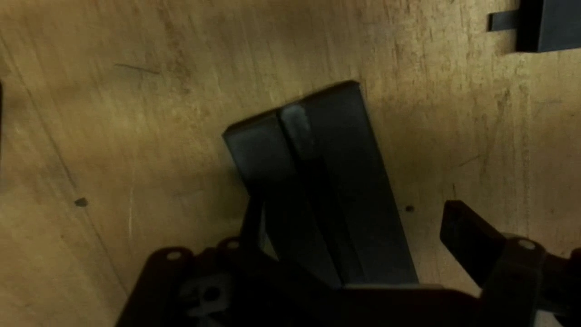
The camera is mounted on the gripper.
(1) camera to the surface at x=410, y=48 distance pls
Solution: 15 centimetres
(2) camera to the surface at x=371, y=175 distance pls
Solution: 16 centimetres
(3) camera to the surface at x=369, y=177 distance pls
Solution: 16 centimetres
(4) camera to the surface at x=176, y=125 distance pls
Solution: 16 centimetres
